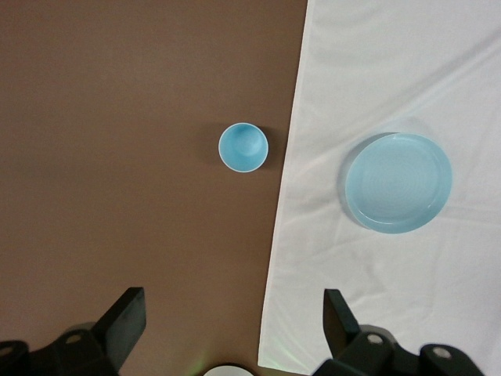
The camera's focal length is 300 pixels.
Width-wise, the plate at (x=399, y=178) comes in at 187 mm.
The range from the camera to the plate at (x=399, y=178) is 544 mm.
